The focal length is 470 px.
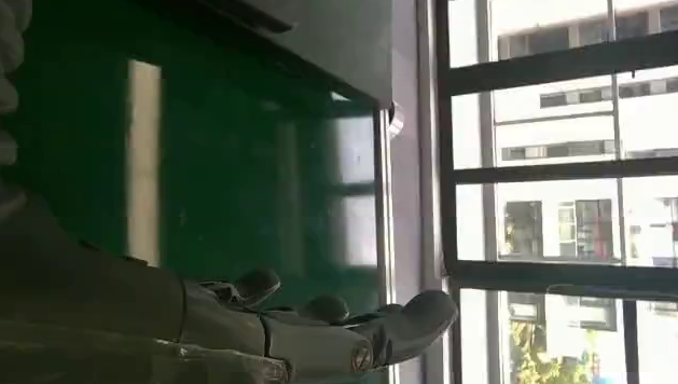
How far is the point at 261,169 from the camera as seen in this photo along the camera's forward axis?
0.518 meters

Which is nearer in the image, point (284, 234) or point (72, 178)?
point (72, 178)

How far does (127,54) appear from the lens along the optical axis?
370mm

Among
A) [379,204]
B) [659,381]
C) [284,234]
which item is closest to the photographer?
[284,234]

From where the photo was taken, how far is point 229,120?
1.549 ft

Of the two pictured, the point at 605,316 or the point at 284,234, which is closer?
the point at 284,234

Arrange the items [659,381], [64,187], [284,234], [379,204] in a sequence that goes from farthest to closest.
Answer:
[659,381]
[379,204]
[284,234]
[64,187]

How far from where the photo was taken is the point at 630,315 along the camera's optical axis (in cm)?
225.5

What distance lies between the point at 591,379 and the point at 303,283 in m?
2.333

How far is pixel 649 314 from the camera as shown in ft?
7.246

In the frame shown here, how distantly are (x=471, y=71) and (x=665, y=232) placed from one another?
1.294 m

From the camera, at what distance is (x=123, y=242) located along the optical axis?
367 mm

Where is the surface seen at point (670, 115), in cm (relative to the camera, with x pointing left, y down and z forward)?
(-160.0, -36.7, 223.9)

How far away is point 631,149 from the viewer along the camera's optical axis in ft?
7.605

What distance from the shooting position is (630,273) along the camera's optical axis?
2.261m

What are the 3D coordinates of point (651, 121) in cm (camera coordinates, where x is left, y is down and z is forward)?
(-153.3, -34.7, 227.9)

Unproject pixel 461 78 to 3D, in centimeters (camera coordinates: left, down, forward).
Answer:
(-72.6, -67.4, 275.5)

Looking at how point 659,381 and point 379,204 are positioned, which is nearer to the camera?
point 379,204

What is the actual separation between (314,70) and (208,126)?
6.77 inches

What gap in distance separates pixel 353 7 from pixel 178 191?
368mm

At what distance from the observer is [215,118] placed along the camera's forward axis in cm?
45.6

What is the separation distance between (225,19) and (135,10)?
84mm

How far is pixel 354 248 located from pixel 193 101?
0.356 metres
